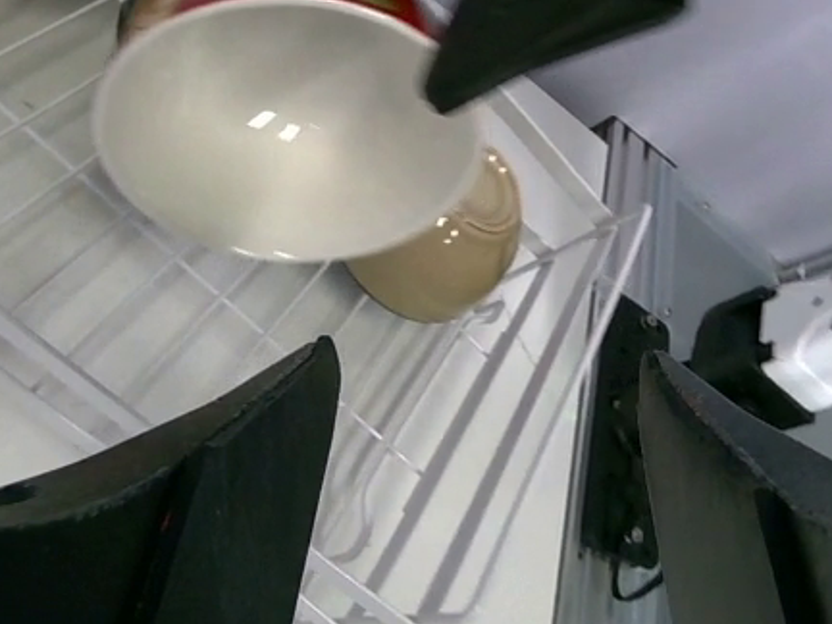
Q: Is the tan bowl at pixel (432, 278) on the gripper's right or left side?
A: left
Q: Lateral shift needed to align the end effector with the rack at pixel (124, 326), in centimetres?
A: left 17.6 centimetres
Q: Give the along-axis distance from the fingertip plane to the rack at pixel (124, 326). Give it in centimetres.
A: 11.7 centimetres
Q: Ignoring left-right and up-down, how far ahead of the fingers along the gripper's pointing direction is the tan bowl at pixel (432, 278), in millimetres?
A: 158 millimetres
